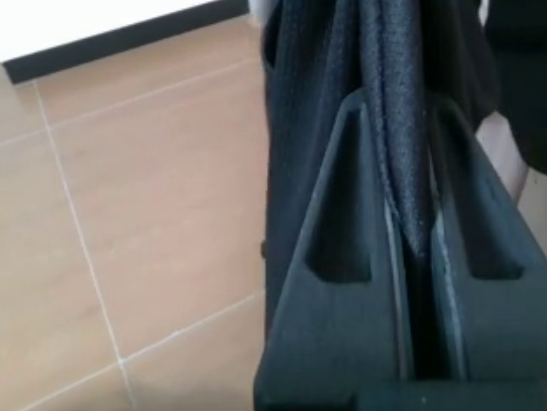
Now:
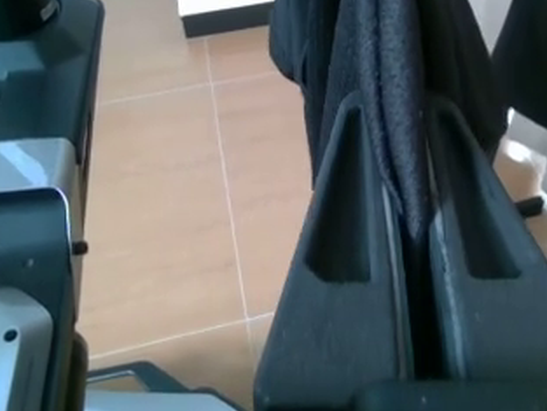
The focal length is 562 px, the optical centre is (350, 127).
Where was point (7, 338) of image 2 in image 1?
out of view
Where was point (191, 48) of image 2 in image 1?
[19, 94]
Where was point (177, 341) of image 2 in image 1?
[45, 404]
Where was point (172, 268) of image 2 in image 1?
[28, 328]
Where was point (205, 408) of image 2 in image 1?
out of view
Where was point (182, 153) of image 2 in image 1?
[24, 205]
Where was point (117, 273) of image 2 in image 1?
out of view
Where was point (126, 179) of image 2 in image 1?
out of view
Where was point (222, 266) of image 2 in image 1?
[85, 313]
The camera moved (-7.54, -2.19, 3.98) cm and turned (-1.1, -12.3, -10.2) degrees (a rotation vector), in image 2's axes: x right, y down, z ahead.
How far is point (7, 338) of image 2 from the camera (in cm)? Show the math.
In image 1: out of view, so can't triangulate
Estimated depth ≈ 33.3 cm
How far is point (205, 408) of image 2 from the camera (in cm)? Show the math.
In image 1: out of view, so can't triangulate
Estimated depth ≈ 86.2 cm
